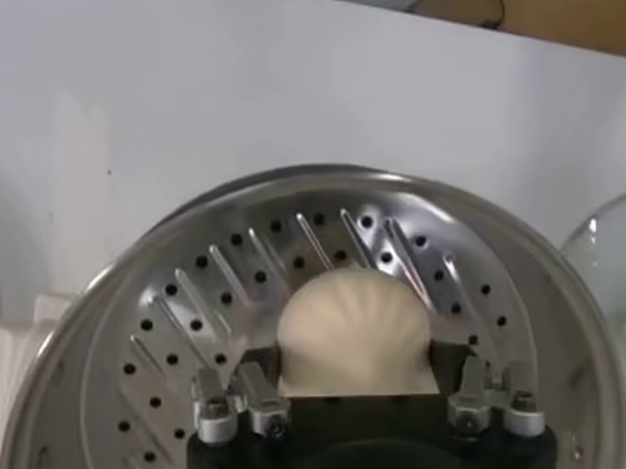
spatial distance the cream-white pleated bun at (352,330) to point (224,294) - 86 millimetres.
spatial distance point (190,248) to point (334,76) - 218 millimetres.
spatial distance point (558,312) to point (582,81) - 281 millimetres.
spatial distance point (391,44) to point (83,109) - 257 millimetres.
